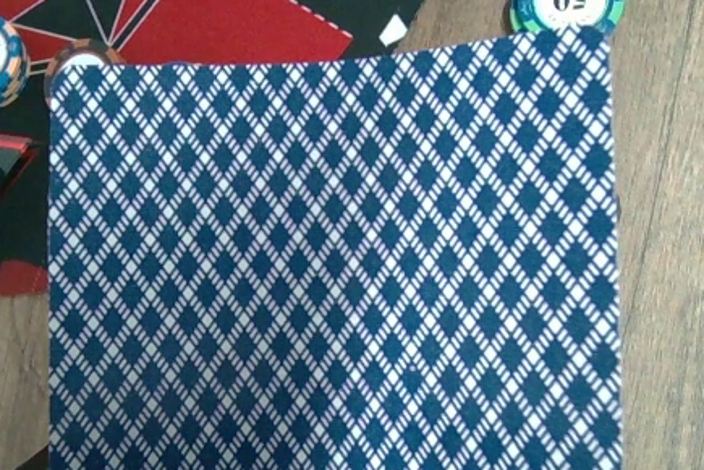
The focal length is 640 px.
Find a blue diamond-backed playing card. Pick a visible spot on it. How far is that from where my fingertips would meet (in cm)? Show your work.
Where the fingertips would meet: at (305, 460), depth ≈ 9.5 cm
Blue diamond-backed playing card: at (335, 378), depth ≈ 6.4 cm
Forward = object depth - fingertip depth = 6.4 - 9.5 = -3.1 cm
Right of the fingertips ≈ 0.3 cm
Down from the fingertips ≈ -2.0 cm
Total distance = √(forward² + right² + down²) = √((-3.1)² + 0.3² + (-2.0)²) = 3.7 cm
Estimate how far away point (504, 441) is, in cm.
6.1
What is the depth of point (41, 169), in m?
0.303
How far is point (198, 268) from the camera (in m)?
0.067
